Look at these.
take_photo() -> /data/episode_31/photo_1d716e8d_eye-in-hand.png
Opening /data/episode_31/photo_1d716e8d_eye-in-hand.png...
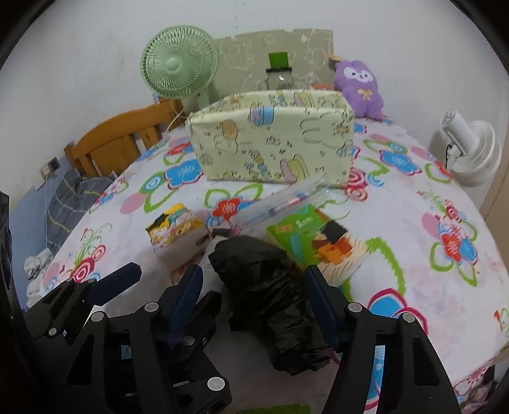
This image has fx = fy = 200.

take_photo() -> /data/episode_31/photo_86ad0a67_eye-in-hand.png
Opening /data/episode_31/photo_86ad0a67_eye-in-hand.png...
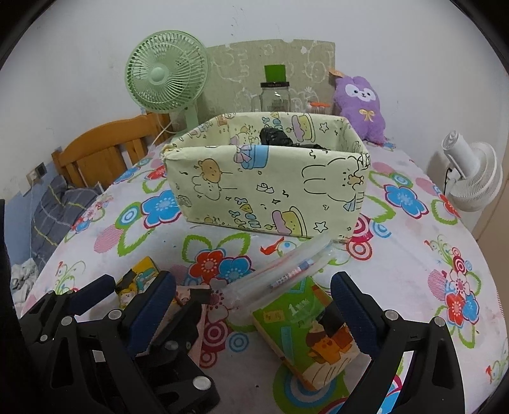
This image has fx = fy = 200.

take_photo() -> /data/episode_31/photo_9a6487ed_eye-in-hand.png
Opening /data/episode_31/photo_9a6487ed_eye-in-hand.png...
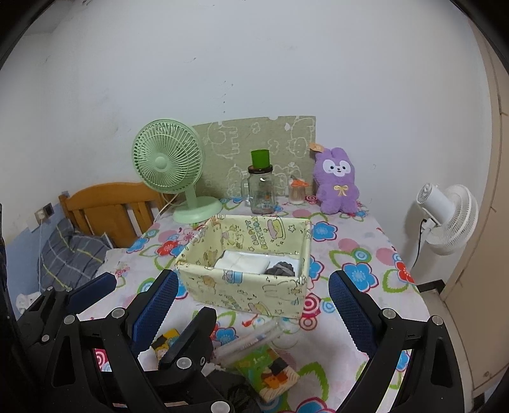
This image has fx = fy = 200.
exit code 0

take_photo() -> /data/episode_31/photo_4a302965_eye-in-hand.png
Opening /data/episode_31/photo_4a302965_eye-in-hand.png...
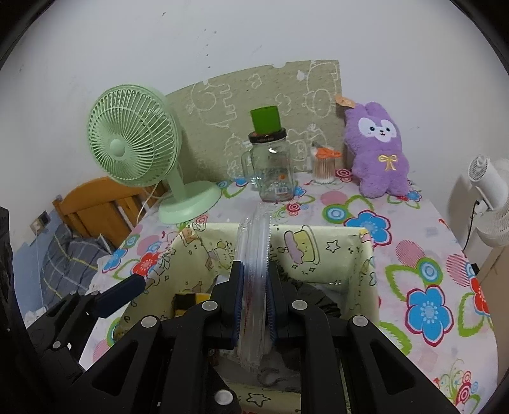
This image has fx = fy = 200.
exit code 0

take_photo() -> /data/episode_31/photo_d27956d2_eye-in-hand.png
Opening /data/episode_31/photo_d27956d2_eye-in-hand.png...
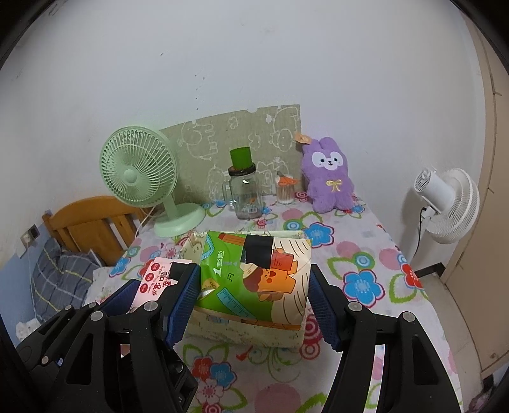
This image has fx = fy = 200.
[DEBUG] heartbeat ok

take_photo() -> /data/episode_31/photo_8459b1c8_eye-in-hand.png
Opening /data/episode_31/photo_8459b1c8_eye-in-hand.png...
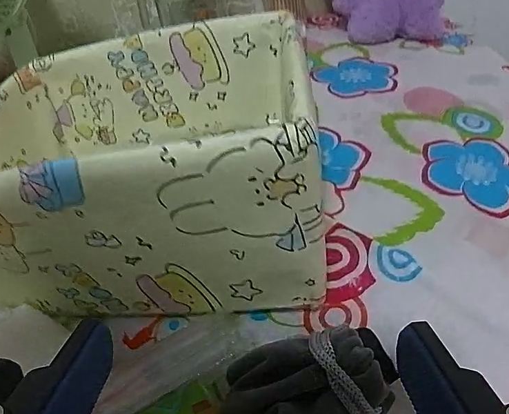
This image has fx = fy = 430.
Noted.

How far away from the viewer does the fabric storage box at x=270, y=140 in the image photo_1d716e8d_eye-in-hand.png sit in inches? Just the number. 8.0
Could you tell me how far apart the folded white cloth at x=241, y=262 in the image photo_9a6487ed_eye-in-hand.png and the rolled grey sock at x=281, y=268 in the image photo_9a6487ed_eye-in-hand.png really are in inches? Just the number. 3.3
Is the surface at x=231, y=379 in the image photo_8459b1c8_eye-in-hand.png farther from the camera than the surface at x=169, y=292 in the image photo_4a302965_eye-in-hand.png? Nope
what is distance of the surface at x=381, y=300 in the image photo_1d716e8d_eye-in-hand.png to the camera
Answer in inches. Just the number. 4.7
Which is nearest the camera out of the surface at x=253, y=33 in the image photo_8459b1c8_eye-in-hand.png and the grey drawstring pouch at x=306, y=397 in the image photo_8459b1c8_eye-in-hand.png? grey drawstring pouch at x=306, y=397 in the image photo_8459b1c8_eye-in-hand.png
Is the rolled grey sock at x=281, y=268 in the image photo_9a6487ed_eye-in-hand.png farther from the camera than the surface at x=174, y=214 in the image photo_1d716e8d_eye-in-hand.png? Yep
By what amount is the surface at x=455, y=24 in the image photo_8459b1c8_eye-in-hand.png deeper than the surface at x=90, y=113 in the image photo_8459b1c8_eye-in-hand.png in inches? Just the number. 7.5
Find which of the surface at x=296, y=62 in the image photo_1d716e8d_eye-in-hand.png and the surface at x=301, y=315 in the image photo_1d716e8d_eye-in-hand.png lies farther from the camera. surface at x=296, y=62 in the image photo_1d716e8d_eye-in-hand.png
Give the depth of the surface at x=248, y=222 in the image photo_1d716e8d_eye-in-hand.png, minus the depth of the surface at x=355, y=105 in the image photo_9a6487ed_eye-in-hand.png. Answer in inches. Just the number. -13.5
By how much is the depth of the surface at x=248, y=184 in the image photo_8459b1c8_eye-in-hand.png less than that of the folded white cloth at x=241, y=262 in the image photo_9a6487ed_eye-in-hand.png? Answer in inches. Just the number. 8.7
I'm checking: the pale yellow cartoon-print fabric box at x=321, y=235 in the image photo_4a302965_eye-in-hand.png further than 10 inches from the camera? Nope
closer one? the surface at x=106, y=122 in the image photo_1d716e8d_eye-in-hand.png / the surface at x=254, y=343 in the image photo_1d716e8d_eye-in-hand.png surface at x=254, y=343 in the image photo_1d716e8d_eye-in-hand.png
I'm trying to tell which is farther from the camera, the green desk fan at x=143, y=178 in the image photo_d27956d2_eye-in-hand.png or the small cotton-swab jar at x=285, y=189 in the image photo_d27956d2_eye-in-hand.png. small cotton-swab jar
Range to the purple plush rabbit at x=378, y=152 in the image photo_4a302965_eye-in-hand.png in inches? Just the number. 12.2
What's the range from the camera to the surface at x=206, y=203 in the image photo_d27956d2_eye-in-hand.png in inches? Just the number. 26.0
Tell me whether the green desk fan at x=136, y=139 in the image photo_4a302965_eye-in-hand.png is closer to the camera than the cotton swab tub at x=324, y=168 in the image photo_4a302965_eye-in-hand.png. Yep
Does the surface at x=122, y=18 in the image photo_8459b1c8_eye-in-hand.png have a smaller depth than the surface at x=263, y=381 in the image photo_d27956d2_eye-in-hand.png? Nope
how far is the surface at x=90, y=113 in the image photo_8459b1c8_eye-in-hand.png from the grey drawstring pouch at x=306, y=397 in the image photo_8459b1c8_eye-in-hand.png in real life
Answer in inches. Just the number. 9.7
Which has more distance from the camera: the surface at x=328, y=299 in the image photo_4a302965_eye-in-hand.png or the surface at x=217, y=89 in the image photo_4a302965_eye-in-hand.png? surface at x=217, y=89 in the image photo_4a302965_eye-in-hand.png
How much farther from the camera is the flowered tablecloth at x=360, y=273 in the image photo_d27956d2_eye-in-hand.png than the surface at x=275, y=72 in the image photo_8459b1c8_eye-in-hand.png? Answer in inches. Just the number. 1.8
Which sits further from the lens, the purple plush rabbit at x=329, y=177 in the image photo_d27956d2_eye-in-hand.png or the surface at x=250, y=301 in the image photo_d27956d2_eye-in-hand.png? purple plush rabbit at x=329, y=177 in the image photo_d27956d2_eye-in-hand.png
